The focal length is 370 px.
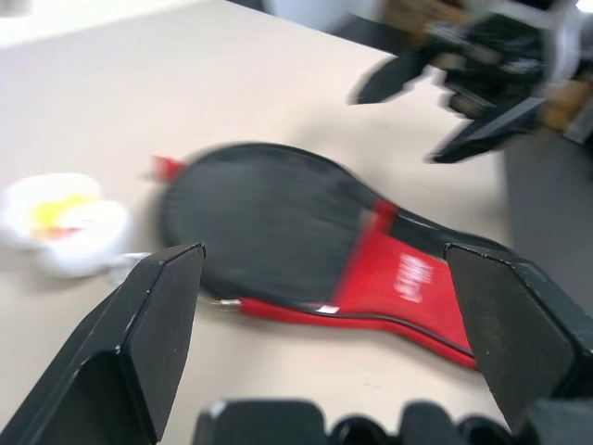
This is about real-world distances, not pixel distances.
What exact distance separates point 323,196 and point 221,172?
8.4 cm

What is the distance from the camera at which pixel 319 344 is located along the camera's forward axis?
0.217m

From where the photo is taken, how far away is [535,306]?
0.068 meters

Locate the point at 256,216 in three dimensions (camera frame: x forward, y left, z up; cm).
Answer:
(26.7, 2.9, 0.7)

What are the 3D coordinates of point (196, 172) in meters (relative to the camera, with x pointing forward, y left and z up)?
(0.289, 0.078, 0.042)

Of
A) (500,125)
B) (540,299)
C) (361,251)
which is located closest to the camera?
(540,299)

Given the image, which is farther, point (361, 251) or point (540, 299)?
point (361, 251)

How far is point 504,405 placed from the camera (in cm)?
7.5

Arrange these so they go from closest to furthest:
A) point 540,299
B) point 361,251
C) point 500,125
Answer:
point 540,299 < point 500,125 < point 361,251

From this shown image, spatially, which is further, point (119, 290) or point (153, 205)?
point (153, 205)

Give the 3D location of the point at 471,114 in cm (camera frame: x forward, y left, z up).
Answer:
(24.4, -11.8, 7.5)

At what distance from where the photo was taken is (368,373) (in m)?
0.210

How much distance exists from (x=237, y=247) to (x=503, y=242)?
0.237 meters

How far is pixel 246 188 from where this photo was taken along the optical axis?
0.287 meters

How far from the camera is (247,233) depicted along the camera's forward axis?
0.252 metres

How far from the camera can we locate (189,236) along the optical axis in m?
0.239

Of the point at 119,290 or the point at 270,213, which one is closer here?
the point at 119,290

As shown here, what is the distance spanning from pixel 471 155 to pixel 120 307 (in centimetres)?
19.0

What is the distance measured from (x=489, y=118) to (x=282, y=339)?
0.169 m

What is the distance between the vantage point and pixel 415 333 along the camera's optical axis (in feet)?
0.719

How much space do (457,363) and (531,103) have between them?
0.510 feet

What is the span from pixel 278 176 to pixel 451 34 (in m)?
0.159

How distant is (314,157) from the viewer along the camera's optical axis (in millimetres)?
333
